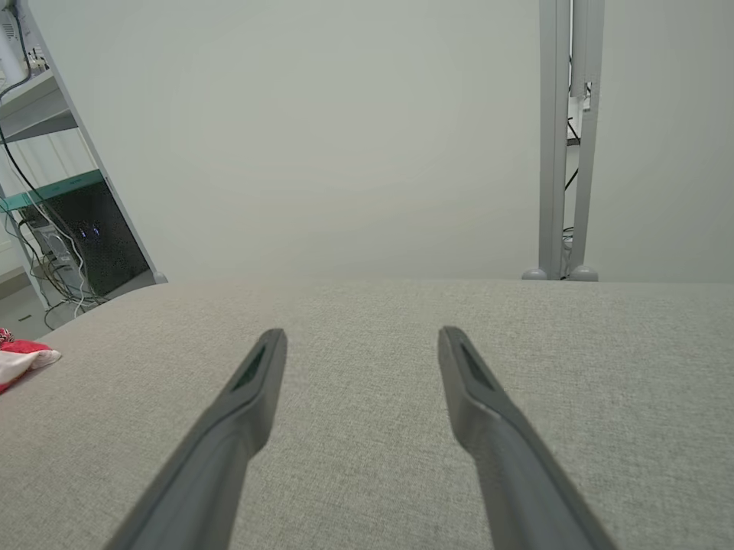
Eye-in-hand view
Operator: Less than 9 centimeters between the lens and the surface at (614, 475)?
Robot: No
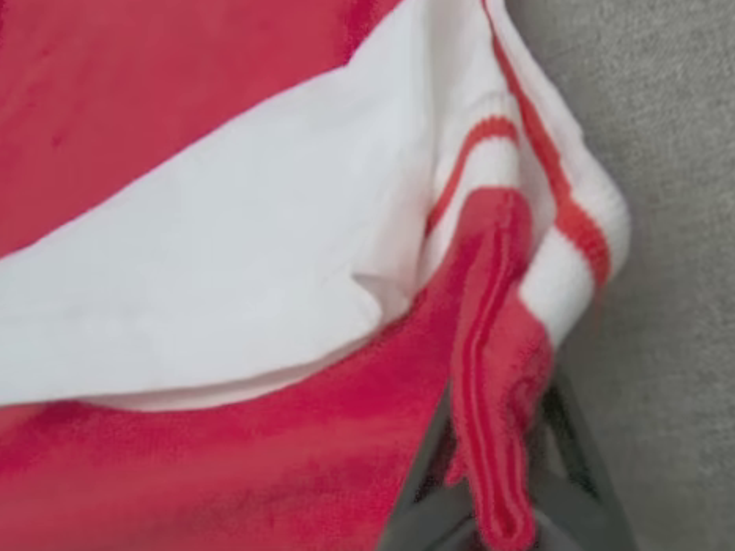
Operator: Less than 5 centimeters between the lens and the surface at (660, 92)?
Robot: No
